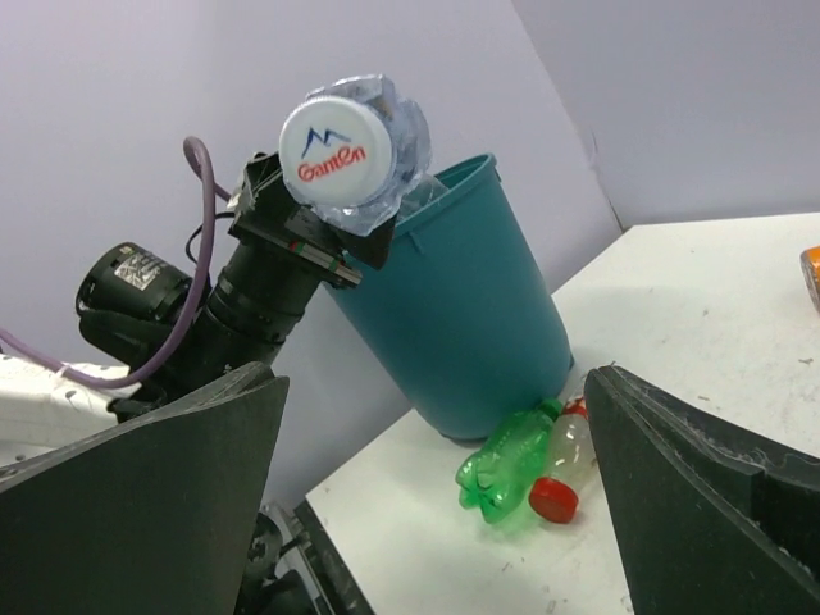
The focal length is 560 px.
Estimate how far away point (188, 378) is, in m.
0.358
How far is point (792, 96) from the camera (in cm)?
64.9
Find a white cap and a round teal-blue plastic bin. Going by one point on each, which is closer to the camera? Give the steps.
White cap: at (333, 140), depth: about 16.4 cm
Round teal-blue plastic bin: at (454, 317), depth: about 54.8 cm
Depths: 16.4 < 54.8
Closer to the camera: white cap
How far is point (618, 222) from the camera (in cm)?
102.4
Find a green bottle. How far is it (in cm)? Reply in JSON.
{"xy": [499, 473], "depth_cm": 48.8}
